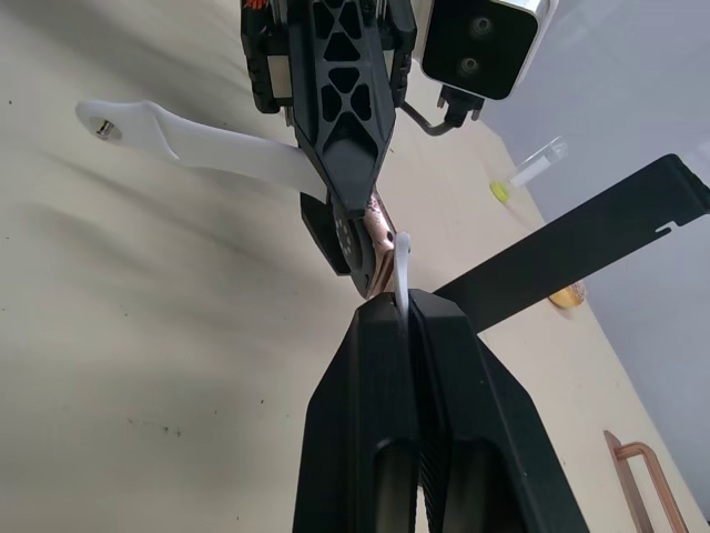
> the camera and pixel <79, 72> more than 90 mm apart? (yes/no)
yes
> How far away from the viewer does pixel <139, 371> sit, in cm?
Close to 15.1 cm.
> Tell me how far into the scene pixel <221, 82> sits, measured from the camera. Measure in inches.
11.4 in from the camera.
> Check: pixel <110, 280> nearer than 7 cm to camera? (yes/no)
no
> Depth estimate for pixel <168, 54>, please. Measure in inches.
Pixel <168, 54> sits about 10.4 in away.
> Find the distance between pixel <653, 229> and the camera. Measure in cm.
Close to 22.6 cm.
